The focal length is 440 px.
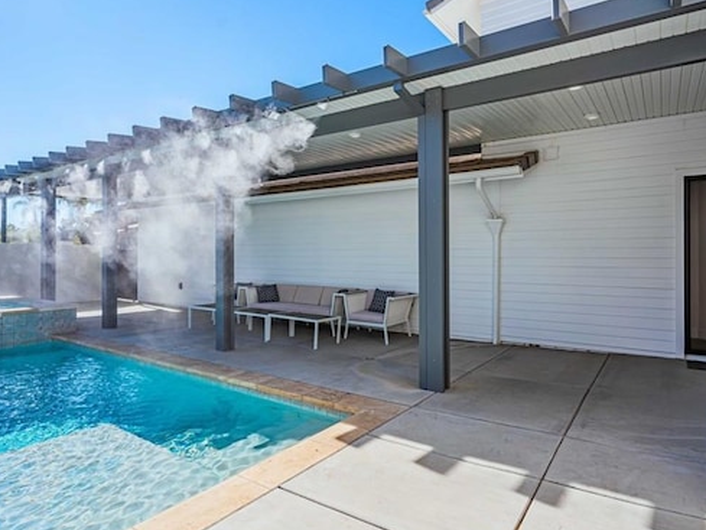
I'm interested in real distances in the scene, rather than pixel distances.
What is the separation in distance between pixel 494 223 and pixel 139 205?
334 inches

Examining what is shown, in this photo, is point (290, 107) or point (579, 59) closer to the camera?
point (579, 59)

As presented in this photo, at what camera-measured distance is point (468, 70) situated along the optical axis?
383cm

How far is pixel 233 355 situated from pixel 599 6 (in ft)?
17.5

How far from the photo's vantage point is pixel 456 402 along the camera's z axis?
12.8 ft

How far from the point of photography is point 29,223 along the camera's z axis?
1237 centimetres

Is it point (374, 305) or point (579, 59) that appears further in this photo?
point (374, 305)

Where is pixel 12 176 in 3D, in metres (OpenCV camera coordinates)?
(-6.66, -1.74, 8.90)

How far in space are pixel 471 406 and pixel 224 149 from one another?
4.70 metres

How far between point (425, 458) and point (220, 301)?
417 cm

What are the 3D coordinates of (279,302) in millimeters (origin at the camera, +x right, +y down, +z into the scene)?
(-1388, 707, 8471)

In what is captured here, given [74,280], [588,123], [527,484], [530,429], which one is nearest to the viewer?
[527,484]

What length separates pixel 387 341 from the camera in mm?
6640

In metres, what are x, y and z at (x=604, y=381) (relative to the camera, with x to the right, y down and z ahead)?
(2.60, 1.20, 4.42)

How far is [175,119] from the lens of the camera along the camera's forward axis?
5.45m

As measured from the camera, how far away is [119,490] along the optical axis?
2922 mm

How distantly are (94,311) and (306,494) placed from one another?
9858 mm

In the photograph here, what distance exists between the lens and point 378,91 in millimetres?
4238

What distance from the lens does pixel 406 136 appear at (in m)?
6.18

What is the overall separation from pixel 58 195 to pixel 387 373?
29.3ft

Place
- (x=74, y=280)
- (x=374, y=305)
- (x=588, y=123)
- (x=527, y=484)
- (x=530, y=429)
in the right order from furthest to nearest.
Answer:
1. (x=74, y=280)
2. (x=374, y=305)
3. (x=588, y=123)
4. (x=530, y=429)
5. (x=527, y=484)

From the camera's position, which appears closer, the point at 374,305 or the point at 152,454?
the point at 152,454

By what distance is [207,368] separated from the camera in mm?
5198
